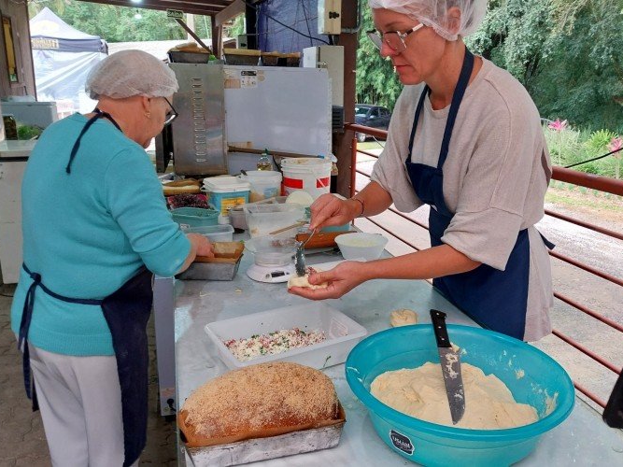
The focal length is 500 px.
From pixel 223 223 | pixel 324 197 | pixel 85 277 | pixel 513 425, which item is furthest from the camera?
pixel 223 223

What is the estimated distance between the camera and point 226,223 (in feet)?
8.86

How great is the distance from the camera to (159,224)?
65.1 inches

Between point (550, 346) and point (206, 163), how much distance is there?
3.48m

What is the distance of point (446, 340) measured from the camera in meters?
1.29

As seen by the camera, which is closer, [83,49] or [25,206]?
[25,206]

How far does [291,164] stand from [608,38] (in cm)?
1325

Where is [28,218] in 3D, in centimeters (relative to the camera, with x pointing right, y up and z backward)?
(-96, 5, -172)

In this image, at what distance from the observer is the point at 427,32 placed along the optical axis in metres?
1.50

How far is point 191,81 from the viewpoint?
3615 mm

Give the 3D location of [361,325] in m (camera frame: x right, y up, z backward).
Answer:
(0.17, -0.31, -1.69)

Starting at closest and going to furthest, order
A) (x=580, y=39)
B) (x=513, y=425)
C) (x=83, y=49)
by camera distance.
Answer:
(x=513, y=425) < (x=580, y=39) < (x=83, y=49)

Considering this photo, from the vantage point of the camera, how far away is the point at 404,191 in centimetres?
197

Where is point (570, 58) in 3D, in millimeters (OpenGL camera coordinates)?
(7455, 5047, -14295)

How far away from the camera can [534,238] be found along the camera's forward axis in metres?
1.71

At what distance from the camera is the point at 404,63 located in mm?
1573

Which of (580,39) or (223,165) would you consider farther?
(580,39)

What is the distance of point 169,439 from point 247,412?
2.16 m

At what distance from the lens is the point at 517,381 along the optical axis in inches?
50.8

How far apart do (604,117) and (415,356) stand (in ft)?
51.3

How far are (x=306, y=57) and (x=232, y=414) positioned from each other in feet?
14.5

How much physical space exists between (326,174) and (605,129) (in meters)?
13.5

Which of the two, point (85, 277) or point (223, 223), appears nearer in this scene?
point (85, 277)
